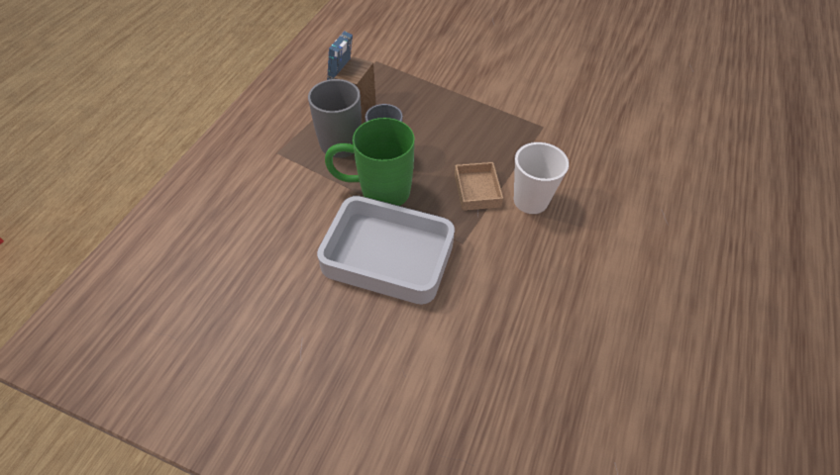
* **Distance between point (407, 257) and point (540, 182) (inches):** 7.3
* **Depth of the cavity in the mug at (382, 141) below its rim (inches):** 3.6
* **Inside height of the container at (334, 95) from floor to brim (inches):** 3.3
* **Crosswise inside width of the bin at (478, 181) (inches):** 1.9
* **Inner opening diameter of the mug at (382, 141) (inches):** 2.9
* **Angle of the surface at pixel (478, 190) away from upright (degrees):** 90
